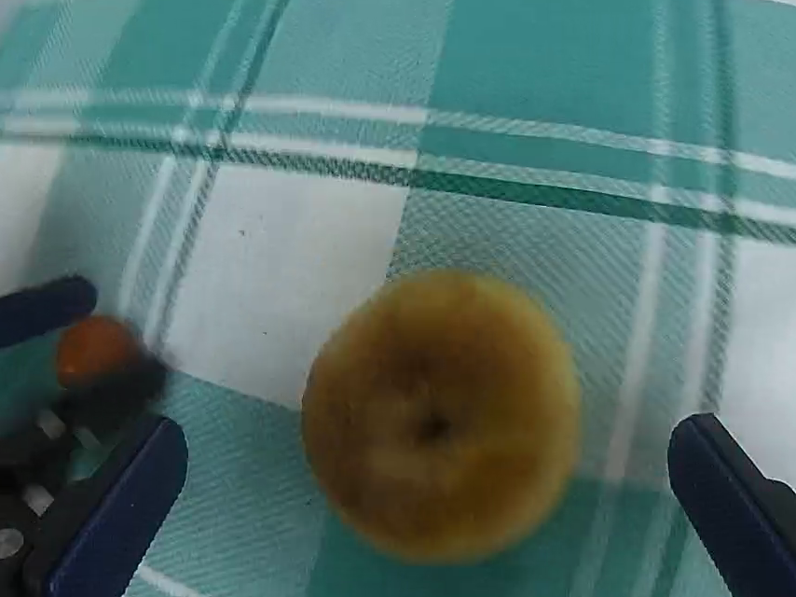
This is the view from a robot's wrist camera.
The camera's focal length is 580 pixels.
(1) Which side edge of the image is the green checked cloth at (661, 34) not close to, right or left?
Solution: left
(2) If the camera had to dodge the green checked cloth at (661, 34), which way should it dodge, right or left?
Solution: left
